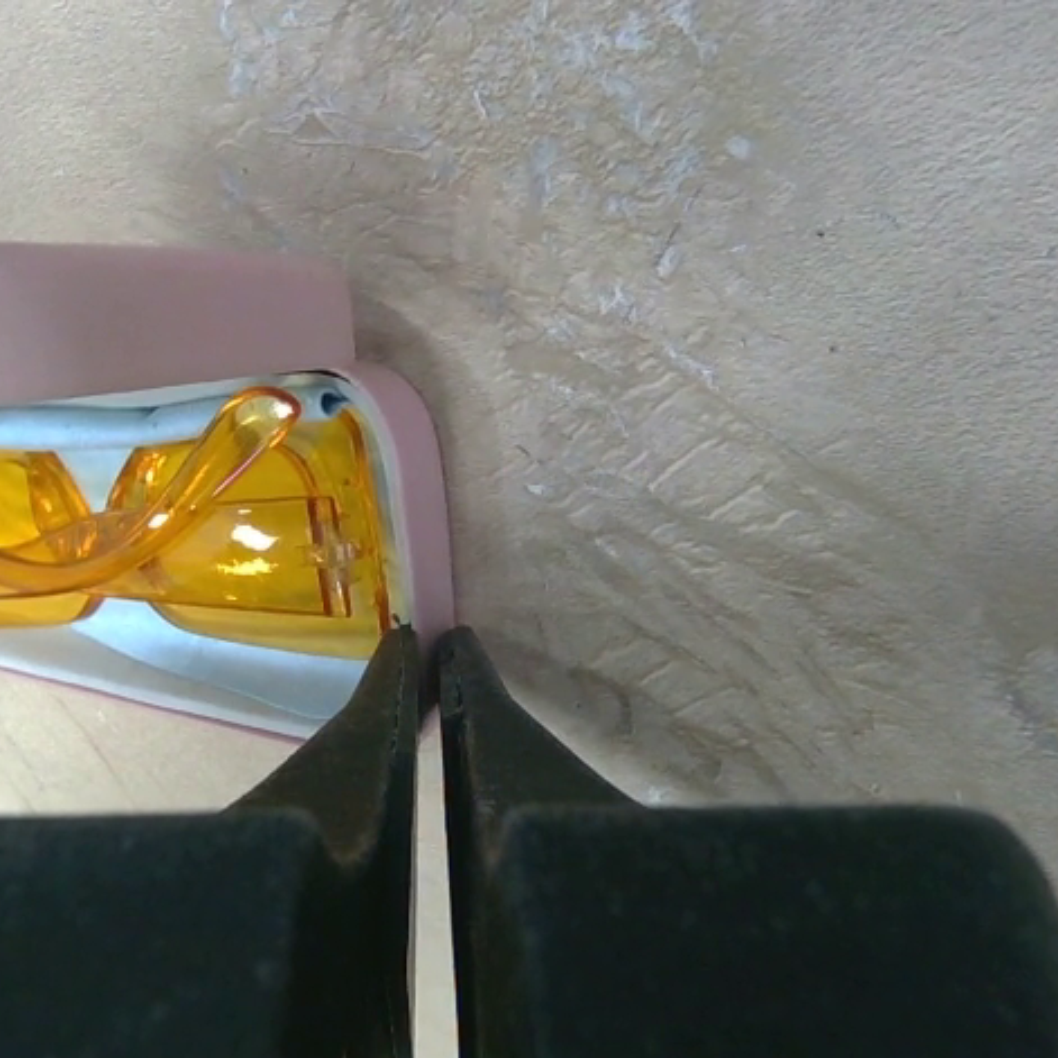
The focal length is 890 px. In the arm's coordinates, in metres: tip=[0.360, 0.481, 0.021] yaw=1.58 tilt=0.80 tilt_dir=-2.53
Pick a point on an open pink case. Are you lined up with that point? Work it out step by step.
Open pink case: at (25, 326)
Going straight down, the gripper lands at: (451, 637)
Offset right in the picture ≈ -0.010 m
Offset up in the picture ≈ 0.053 m
Picture right, in the arm's axes = (cos(yaw), sin(yaw)) = (cos(1.58), sin(1.58)) = (-0.009, 1.000)
Picture up, in the arm's axes = (-sin(yaw), cos(yaw)) = (-1.000, -0.009)
Move = offset right × picture right + offset up × picture up = -0.010 × (-0.009, 1.000) + 0.053 × (-1.000, -0.009) = (-0.053, -0.010) m
Goal = tip + move = (0.360, 0.481) + (-0.053, -0.010) = (0.307, 0.471) m
Distance to move = √((-0.053)² + (-0.010)²) = 0.054 m
Lined up (within 0.02 m)? 0.054 ≥ 0.02, so no
